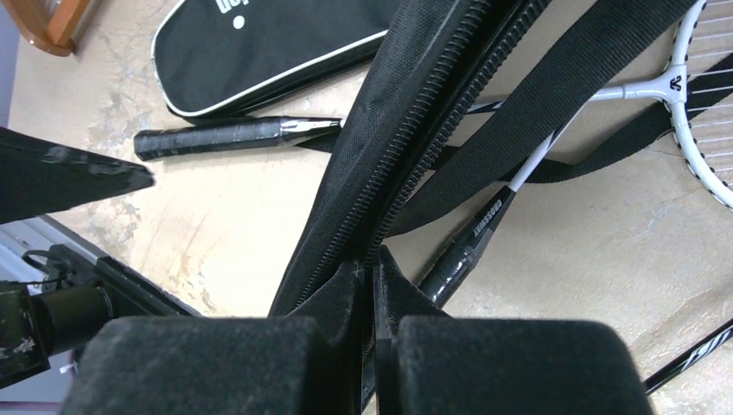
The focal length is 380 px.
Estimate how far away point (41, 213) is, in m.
0.14
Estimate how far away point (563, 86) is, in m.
0.17
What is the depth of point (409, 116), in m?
0.10
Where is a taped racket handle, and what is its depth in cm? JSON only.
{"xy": [268, 131], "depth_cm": 29.9}
